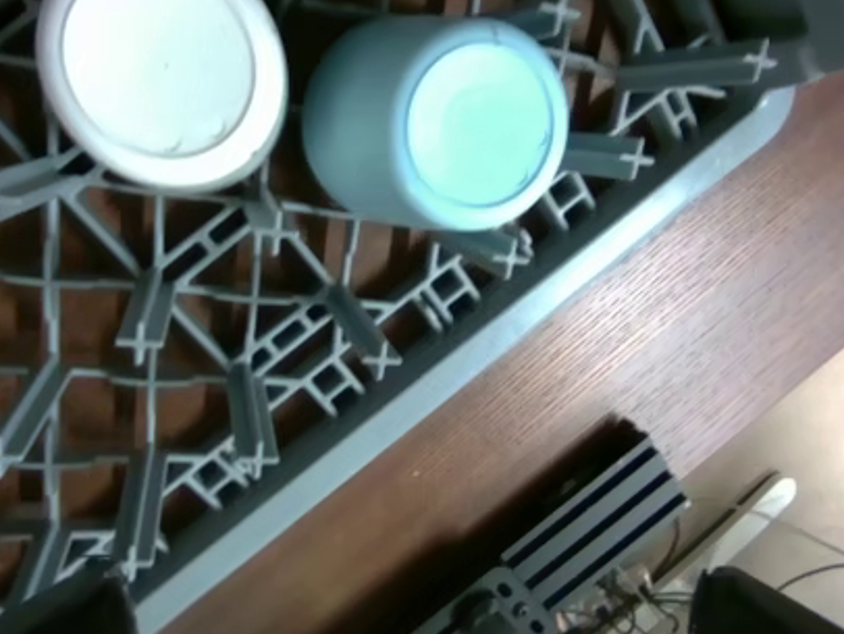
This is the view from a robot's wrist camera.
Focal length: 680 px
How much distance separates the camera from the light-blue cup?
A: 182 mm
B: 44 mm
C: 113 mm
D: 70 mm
A

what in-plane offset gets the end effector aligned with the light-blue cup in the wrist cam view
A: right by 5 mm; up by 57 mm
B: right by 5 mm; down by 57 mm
A

